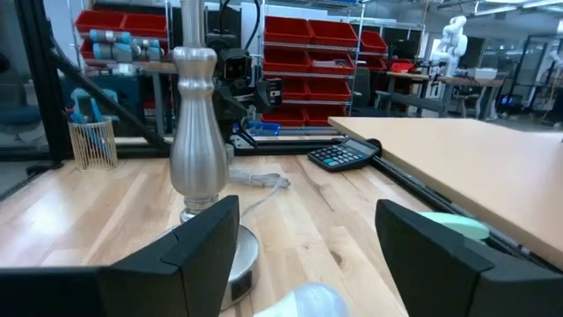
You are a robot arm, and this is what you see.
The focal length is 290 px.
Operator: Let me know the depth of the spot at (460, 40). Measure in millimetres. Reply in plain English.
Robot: The spot at (460, 40) is at a depth of 2882 millimetres.
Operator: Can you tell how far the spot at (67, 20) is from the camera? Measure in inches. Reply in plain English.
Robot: The estimated depth of the spot at (67, 20) from the camera is 141.4 inches.
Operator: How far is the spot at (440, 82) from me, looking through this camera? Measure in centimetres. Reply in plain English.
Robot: From the viewpoint of this photo, the spot at (440, 82) is 303.5 centimetres away.
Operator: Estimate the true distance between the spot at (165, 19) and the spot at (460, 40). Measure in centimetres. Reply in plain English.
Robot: The direct distance between the spot at (165, 19) and the spot at (460, 40) works out to 369.1 centimetres.
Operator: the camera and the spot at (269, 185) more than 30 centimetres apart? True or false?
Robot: true
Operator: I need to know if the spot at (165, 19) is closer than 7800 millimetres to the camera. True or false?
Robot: true
